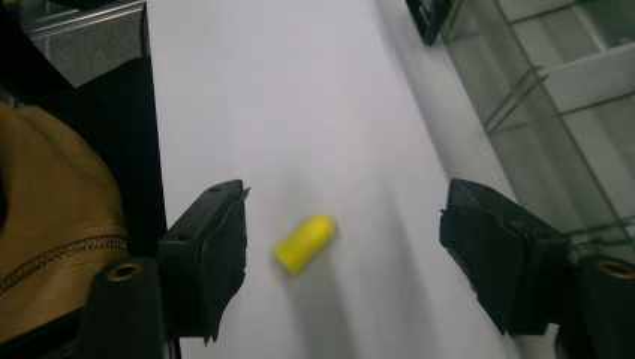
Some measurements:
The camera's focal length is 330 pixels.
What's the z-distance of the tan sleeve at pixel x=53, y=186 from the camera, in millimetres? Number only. 190
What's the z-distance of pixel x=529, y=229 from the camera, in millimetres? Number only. 65
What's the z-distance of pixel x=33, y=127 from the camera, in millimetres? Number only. 215
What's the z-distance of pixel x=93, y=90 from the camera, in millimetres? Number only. 283
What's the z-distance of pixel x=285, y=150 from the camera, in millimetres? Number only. 141
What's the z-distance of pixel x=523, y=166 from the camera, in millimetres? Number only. 112
